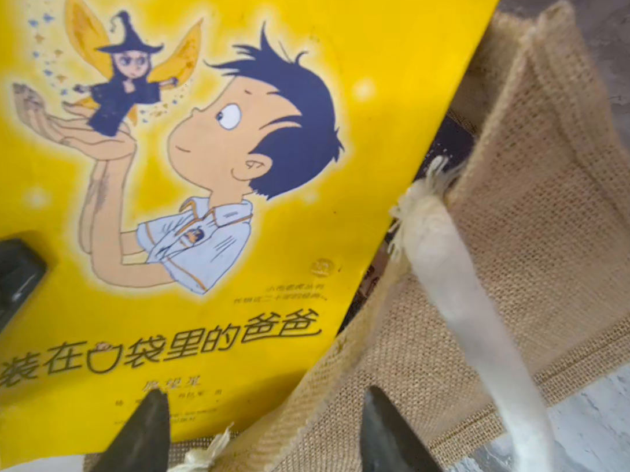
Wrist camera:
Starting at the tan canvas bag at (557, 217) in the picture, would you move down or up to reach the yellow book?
Up.

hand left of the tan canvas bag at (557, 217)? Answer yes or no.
Yes.

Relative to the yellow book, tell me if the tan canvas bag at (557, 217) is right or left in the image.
Right.

